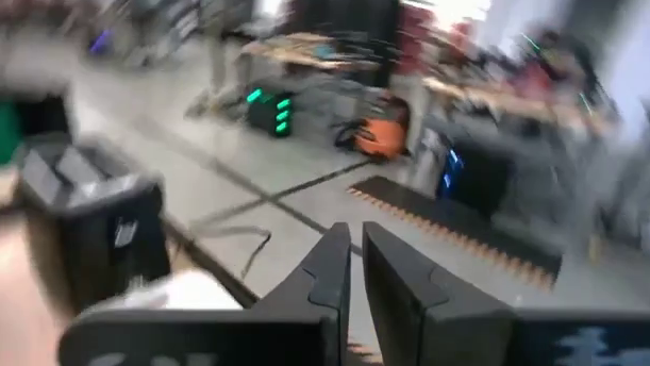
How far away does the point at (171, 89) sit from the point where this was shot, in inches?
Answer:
Its depth is about 195 in.
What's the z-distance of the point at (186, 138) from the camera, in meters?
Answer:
The camera is 3.30 m from the point at (186, 138).
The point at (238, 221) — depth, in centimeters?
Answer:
Estimated at 215 cm.
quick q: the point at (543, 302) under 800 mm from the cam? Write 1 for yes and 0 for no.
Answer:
0
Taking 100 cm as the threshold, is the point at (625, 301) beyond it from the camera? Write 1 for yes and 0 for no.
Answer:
1
